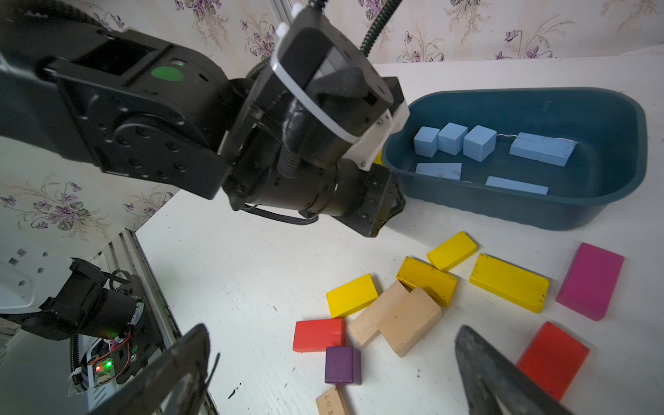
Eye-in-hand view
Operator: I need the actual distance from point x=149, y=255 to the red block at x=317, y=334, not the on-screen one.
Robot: 45.4 centimeters
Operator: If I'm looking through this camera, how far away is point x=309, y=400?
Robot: 24.8 centimeters
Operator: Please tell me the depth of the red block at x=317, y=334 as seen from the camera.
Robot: 26.8 centimeters
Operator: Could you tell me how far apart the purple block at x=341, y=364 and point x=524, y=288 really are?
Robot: 19.1 centimeters
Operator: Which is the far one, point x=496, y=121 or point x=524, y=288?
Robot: Point x=496, y=121
